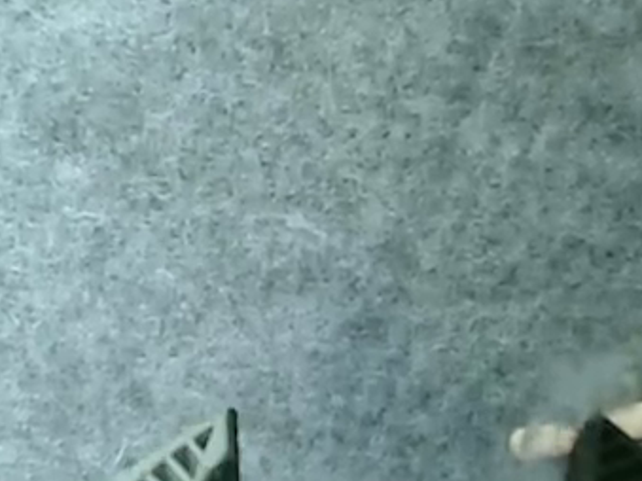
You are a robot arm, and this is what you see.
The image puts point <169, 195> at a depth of 15 cm.
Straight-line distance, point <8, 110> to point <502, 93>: 9 cm.
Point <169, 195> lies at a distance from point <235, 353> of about 3 cm.
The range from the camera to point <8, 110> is 16 cm.
